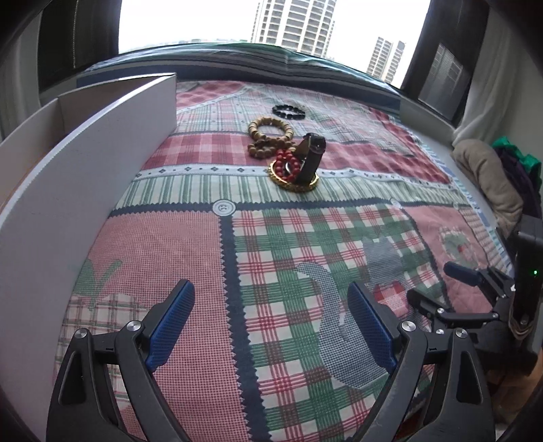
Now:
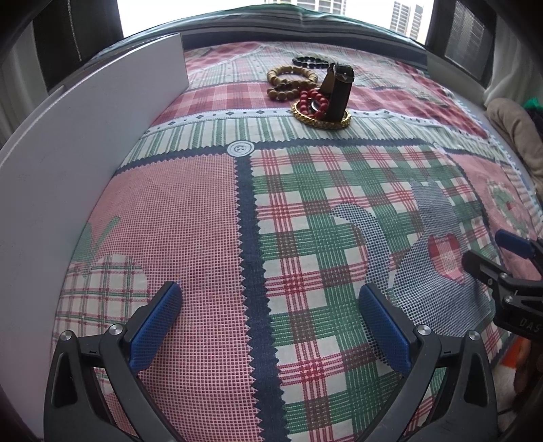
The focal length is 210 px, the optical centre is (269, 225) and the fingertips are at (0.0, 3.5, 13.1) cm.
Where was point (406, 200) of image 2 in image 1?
[356, 257]
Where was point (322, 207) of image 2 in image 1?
[288, 264]
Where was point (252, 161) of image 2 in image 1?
[234, 221]
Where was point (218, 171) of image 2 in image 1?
[205, 228]
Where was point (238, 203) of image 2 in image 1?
[223, 259]
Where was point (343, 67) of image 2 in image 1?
[317, 138]
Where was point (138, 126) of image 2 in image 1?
[131, 171]
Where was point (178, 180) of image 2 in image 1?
[172, 232]
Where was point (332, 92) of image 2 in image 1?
[305, 159]
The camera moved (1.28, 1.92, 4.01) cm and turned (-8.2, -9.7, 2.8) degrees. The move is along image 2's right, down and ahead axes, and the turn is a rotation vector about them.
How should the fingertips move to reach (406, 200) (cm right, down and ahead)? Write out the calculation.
Same point in image 1: (356, 257)
Lens distortion: too large to triangulate
Estimated depth: about 14.0 cm
Right of the camera: about 10.8 cm
Down from the camera: about -1.9 cm
From the fingertips = (right, down, depth) - fingertips = (10.8, -1.9, 14.0) - (0.0, 3.5, 13.1) = (10.8, -5.4, 0.9) cm
Between the fingers? no
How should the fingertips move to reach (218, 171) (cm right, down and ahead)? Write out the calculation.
Same point in image 1: (205, 228)
Lens distortion: too large to triangulate
Estimated depth: about 15.6 cm
Right of the camera: about -4.0 cm
Down from the camera: about -4.1 cm
From the fingertips = (right, down, depth) - fingertips = (-4.0, -4.1, 15.6) - (0.0, 3.5, 13.1) = (-4.0, -7.6, 2.5) cm
Between the fingers? no
